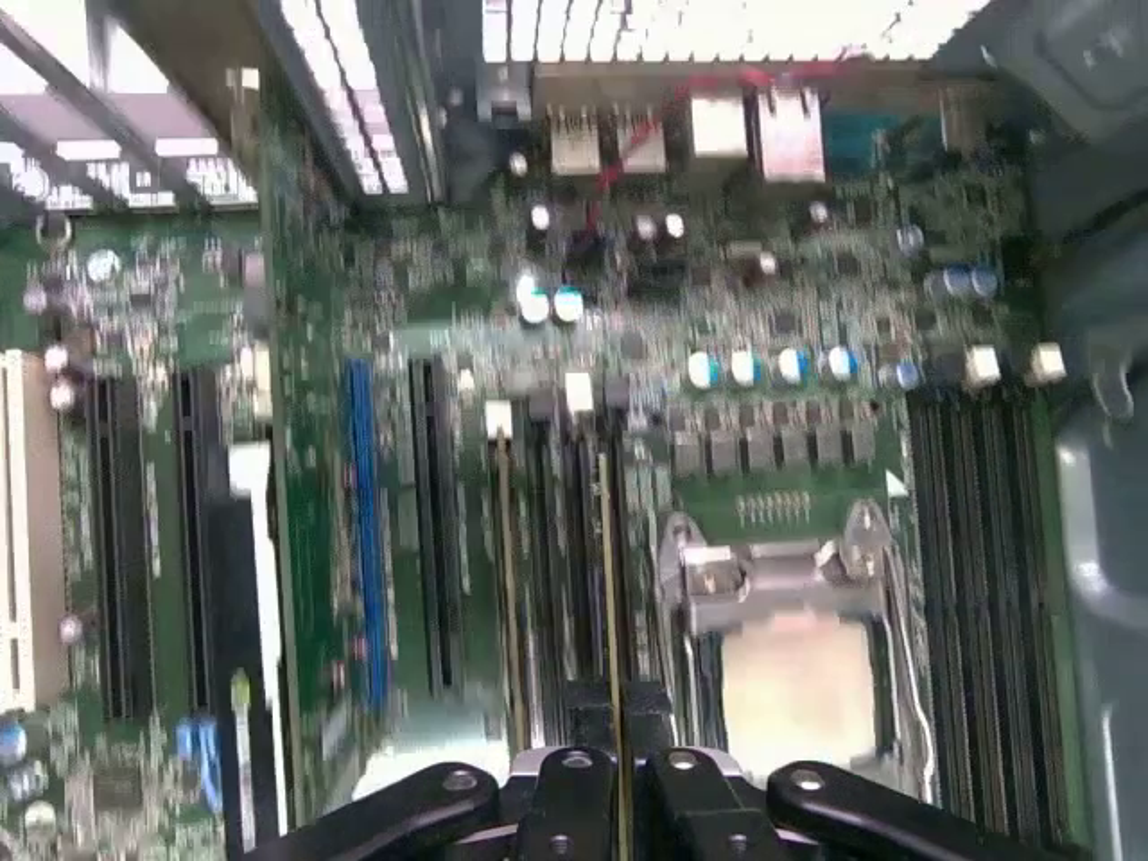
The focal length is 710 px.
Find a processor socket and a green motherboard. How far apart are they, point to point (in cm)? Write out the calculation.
Processor socket: at (790, 666), depth ≈ 19.7 cm
Green motherboard: at (361, 359), depth ≈ 19.3 cm
Offset across the image ≈ 14.5 cm
Depth offset = 19.7 - 19.3 = 0.4 cm
Total distance = √(offset across the image² + depth offset²) = √(14.5² + 0.4²) = 14.5 cm
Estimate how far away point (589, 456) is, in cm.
19.8
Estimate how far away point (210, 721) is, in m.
0.176
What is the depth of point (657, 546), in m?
0.200
